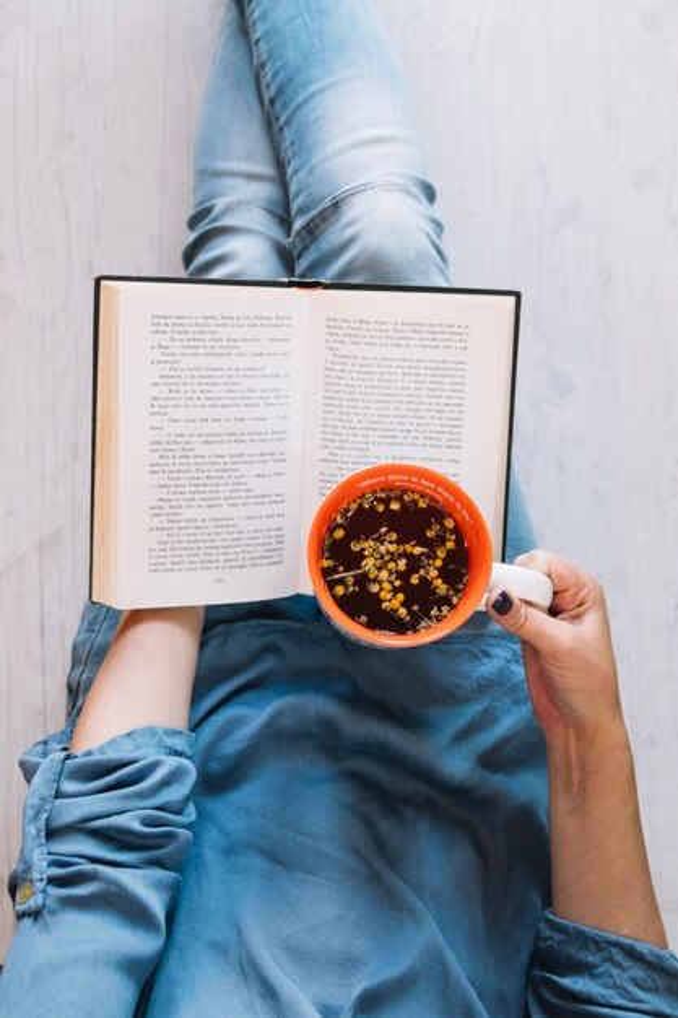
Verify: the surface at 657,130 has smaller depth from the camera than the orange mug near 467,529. No.
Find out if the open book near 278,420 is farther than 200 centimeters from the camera No.
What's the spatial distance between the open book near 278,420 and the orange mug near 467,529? 15.2 centimeters.
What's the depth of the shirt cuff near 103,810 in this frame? 78.8 centimeters.
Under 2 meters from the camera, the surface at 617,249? Yes.
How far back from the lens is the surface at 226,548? 88.2 centimeters.
